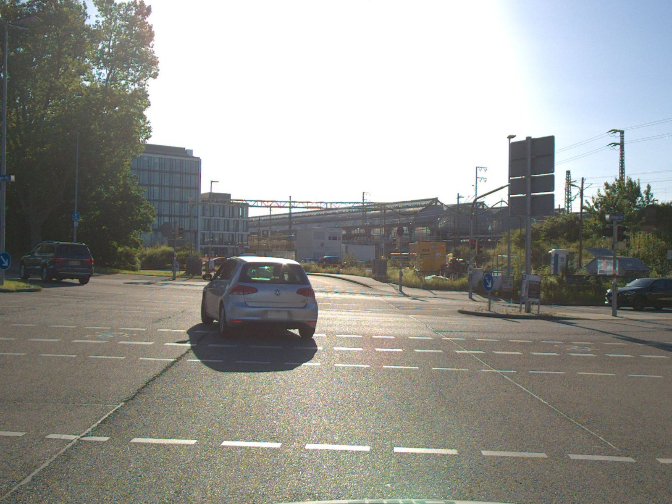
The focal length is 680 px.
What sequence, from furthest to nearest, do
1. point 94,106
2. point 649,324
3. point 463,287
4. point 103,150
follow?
point 103,150
point 94,106
point 463,287
point 649,324

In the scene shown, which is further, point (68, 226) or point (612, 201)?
point (612, 201)

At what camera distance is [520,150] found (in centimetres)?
2382

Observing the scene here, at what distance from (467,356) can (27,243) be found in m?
49.6

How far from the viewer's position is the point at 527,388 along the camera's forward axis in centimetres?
821

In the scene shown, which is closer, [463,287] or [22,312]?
[22,312]

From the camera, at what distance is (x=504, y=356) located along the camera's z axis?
11.1m

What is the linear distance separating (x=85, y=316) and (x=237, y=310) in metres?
5.73

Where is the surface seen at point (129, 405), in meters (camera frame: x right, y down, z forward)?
(-2.04, 1.45, 6.80)

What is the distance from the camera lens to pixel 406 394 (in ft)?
24.6

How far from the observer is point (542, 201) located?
23.0 meters

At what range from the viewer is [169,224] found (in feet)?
141

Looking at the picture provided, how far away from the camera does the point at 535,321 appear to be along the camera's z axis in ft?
62.8

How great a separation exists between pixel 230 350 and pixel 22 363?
2.99m

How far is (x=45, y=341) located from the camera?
11293 millimetres

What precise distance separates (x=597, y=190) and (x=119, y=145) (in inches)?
1766

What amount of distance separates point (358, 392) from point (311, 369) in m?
1.65

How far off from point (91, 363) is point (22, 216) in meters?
52.9

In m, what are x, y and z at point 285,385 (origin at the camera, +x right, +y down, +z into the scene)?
(-0.59, 1.49, 7.99)

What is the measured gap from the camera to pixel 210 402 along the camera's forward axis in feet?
22.5

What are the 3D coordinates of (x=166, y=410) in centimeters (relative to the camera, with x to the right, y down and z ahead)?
(-163, 145, 662)

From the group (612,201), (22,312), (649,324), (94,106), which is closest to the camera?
(22,312)
